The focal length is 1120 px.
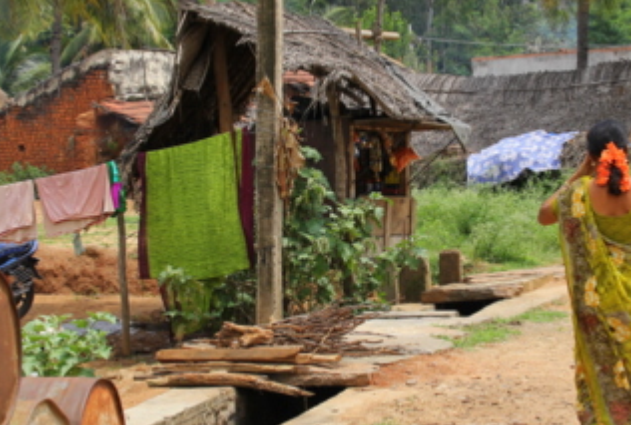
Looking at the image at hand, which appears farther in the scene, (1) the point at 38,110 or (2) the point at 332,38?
(1) the point at 38,110

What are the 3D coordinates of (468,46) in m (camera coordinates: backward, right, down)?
(-49.79, 6.84, -7.41)

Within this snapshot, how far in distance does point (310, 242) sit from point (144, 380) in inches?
122

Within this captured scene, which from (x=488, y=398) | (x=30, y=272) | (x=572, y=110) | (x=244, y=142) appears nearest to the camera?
(x=488, y=398)

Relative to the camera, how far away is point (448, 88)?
93.7 ft

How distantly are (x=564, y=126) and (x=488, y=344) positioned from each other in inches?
708

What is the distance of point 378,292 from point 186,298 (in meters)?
2.39

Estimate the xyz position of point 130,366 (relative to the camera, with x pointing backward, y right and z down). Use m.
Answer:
(-11.42, -1.86, 1.56)

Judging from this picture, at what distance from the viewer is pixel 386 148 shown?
14.9 m

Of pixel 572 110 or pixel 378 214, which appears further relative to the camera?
pixel 572 110

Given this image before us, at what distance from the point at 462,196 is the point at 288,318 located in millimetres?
11611

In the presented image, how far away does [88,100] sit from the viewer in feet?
92.6

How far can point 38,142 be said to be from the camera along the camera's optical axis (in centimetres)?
2903

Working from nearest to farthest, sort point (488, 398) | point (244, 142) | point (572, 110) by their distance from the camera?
point (488, 398) → point (244, 142) → point (572, 110)

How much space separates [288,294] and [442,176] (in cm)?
1626

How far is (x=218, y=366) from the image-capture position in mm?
8370

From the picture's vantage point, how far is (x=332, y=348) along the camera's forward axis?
9092mm

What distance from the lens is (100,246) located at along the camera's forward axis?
64.0 ft

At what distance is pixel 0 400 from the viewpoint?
4119 millimetres

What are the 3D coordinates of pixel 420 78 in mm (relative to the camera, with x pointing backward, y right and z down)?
(-28468, 2680, -3414)

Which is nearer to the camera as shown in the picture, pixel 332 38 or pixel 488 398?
pixel 488 398

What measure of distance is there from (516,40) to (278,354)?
1744 inches

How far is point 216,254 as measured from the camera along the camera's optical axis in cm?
1175
